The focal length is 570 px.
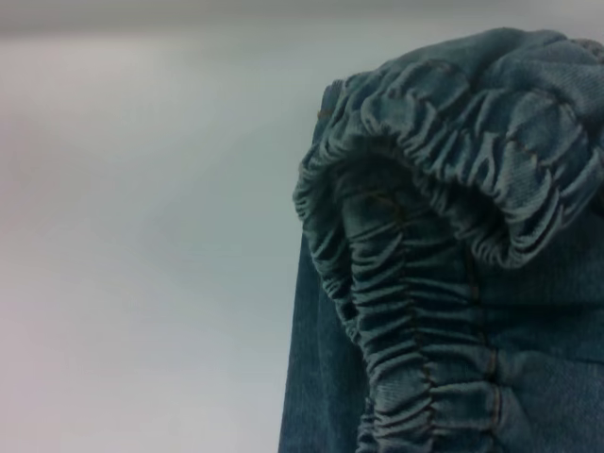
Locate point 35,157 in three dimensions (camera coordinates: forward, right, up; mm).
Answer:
(258, -122, 32)

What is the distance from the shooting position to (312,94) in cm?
26.1

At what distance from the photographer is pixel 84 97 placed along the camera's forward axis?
263 millimetres

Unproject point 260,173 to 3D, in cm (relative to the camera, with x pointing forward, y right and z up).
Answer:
(25.3, -2.1, 2.4)

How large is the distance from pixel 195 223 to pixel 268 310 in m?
0.050

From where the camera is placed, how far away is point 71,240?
251mm

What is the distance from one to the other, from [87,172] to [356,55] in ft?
0.433

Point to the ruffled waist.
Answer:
[454,188]

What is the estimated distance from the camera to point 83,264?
24.9 centimetres

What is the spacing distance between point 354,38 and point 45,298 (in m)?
0.178

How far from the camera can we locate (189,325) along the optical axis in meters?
0.243

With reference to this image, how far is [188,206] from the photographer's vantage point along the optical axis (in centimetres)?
25.2

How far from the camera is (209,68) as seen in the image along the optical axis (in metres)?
0.265

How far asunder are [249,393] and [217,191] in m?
0.088

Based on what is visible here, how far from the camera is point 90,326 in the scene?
244 mm
